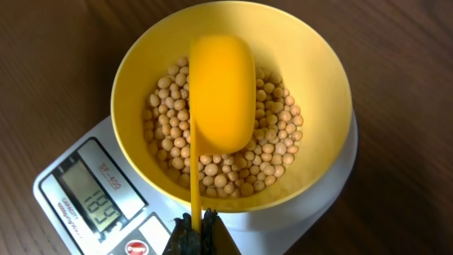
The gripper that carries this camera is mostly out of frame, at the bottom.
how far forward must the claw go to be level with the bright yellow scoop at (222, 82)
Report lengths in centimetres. 5.0 centimetres
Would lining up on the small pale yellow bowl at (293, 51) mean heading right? yes
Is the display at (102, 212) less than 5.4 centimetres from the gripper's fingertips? no
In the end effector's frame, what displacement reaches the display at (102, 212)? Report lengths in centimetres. 6.1 centimetres to the left, then 4.6 centimetres down, then 7.3 centimetres forward
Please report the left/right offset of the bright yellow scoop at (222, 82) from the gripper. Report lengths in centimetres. 1.4 centimetres to the right
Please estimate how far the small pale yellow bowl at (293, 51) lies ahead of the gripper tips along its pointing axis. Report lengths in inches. 3.6 inches
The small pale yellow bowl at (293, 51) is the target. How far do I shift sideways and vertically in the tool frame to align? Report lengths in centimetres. 5.9 centimetres to the right, then 5.7 centimetres up
